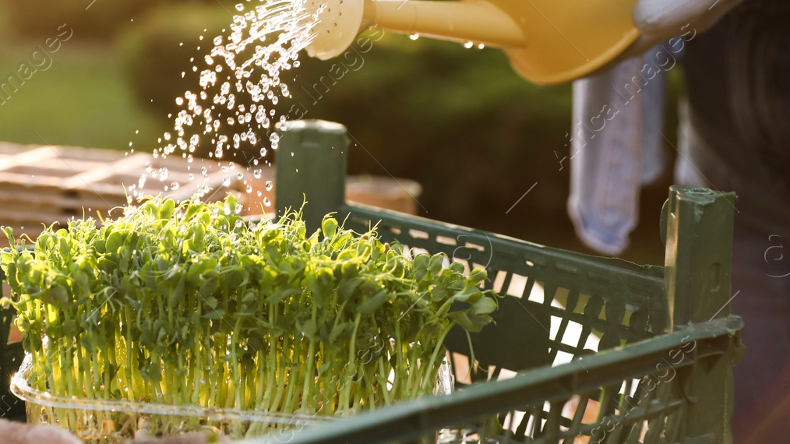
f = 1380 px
The distance of the point at 379,313 from the clear plastic tray at 160,417 is about 106 mm.
The distance between the lens and the clear plastic tray at 160,417 is 606 mm.
The distance from the camera to the point at 319,350 is 609 mm.
From the viewpoint of this photo, the point at 47,370 is 615 mm away.
From the viewpoint of this photo, the point at 337,305 is 594 mm away.
The point at 379,313 lies at roughly 605 mm from the camera.
